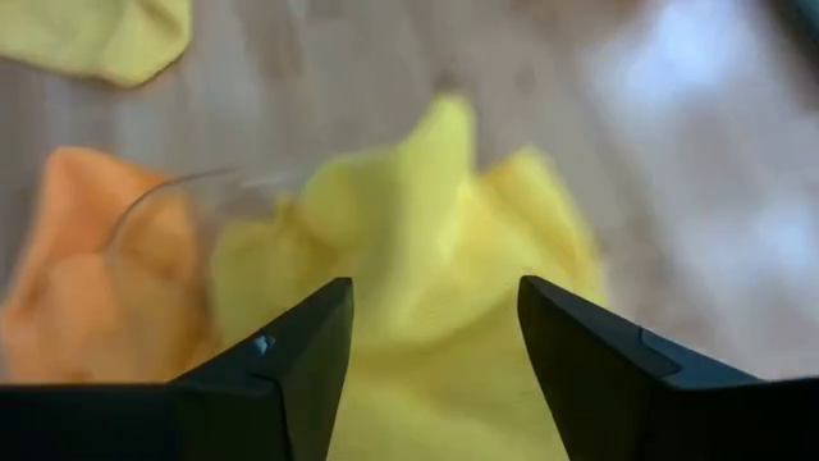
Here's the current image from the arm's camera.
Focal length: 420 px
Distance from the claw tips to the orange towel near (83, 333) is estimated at 213 mm.
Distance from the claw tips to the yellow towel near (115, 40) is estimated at 315 mm.
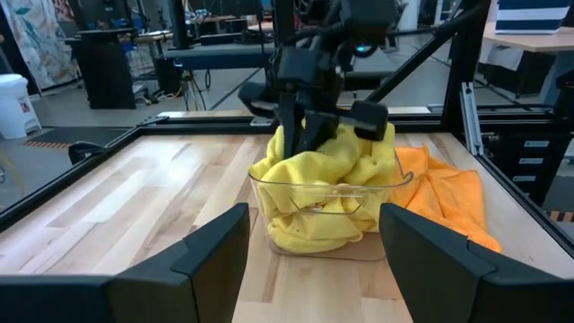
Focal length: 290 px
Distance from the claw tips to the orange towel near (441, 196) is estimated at 346 mm.
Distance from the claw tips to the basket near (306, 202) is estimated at 185 mm.
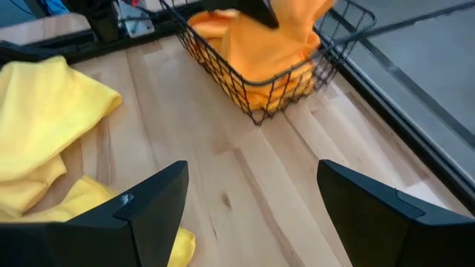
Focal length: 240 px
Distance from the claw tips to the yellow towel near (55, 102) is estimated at 410 mm.
